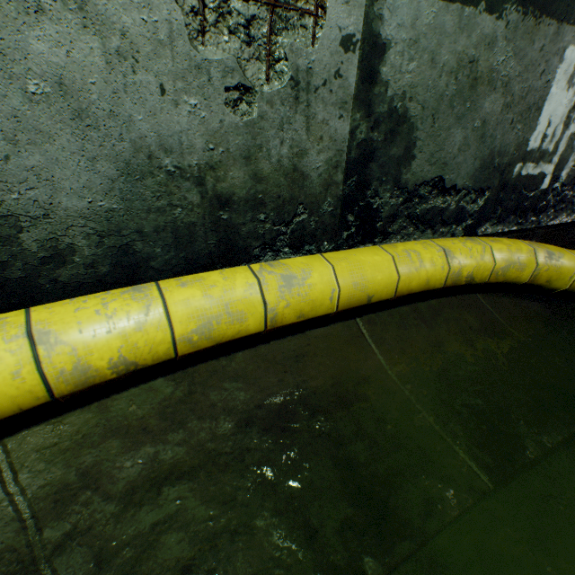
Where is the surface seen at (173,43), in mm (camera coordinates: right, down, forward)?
(-494, -1060, 1249)

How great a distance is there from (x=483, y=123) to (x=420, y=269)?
4.40ft

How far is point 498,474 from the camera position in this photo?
137 cm

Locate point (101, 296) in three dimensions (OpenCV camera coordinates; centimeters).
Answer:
(-82, 4, 128)

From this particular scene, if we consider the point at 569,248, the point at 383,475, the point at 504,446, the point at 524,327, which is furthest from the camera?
the point at 569,248

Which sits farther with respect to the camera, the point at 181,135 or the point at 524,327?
the point at 524,327

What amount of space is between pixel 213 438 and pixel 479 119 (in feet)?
9.38

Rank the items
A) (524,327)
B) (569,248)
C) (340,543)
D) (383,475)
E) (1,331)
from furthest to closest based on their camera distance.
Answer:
(569,248), (524,327), (383,475), (340,543), (1,331)

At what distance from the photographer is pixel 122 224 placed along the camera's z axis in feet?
4.67

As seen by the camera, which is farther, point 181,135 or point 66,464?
point 181,135

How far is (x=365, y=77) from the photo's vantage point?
5.64 ft

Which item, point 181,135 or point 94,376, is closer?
point 94,376

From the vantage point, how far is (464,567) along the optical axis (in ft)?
3.82

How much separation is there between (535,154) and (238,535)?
367 centimetres

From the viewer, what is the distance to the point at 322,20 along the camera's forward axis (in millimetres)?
1482

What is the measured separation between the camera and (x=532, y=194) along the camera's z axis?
2.94m

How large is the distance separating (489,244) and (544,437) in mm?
1380

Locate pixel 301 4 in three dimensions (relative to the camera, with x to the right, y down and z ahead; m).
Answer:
(0.07, -1.39, 1.41)

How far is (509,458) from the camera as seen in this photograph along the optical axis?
1443 millimetres

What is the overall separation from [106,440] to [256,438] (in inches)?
26.3

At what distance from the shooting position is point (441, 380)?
184cm

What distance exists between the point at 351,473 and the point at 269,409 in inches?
19.5

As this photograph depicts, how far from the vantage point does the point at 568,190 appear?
317 cm
